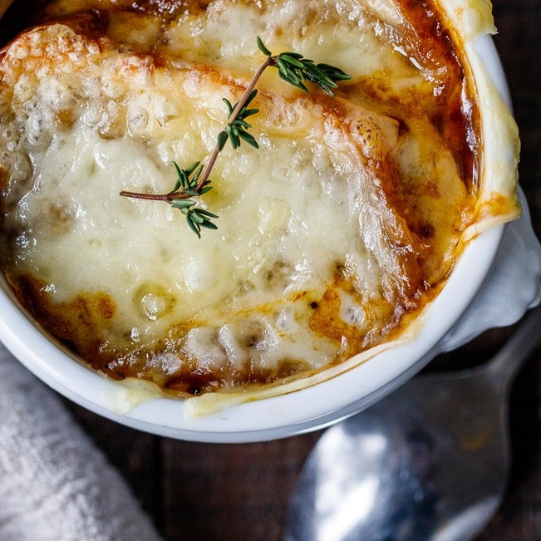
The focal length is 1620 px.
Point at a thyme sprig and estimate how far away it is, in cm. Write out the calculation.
Pixel: (238, 134)
Opposite edges: (173, 208), (309, 60)
Span in the image = sqrt((309 - 173)**2 + (208 - 60)**2) = 201 px
Real span ~ 4.0 cm
Depth = focal length * real span / span in the image = 1620 * 4.0 / 201 = 32.2 cm
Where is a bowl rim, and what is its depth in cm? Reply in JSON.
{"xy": [63, 362], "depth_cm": 32.3}
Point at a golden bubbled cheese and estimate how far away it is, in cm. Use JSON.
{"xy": [275, 203], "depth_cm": 33.3}
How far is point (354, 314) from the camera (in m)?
0.333
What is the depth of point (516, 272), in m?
0.350
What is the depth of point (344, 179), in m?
0.332
